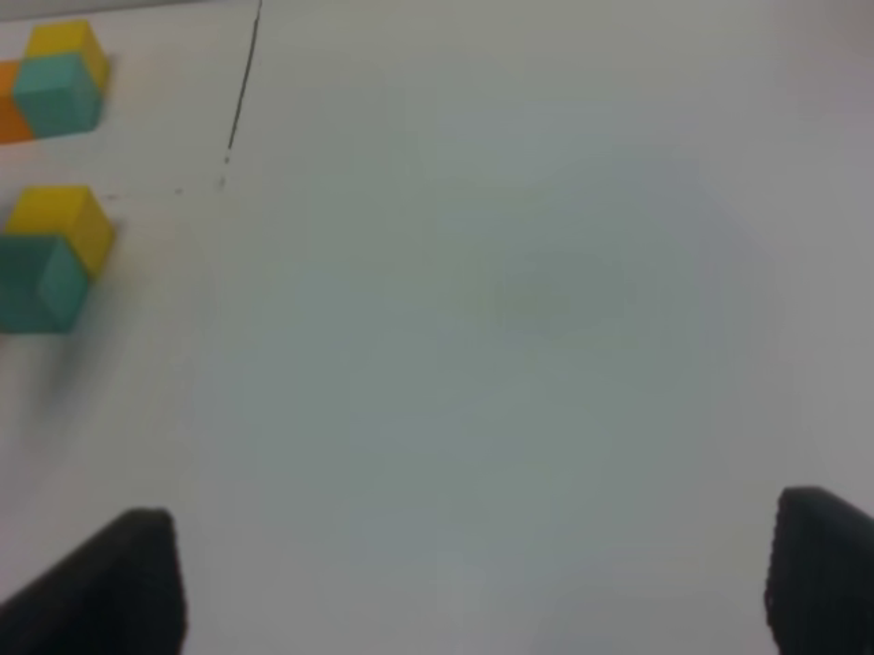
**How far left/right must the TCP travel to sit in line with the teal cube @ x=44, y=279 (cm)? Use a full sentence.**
Taken left-right from the claw, the teal cube @ x=44, y=279 is located 19.4 cm to the left.

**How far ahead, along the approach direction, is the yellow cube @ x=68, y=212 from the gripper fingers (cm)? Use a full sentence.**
Ignoring sideways offset, the yellow cube @ x=68, y=212 is ahead of the fingertips along the tool axis by 34.6 cm.

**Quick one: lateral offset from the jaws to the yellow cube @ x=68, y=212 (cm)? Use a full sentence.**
I need to move sideways to line up with the yellow cube @ x=68, y=212, and the move is 19.1 cm to the left.

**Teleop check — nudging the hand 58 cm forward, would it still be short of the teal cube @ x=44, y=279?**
No

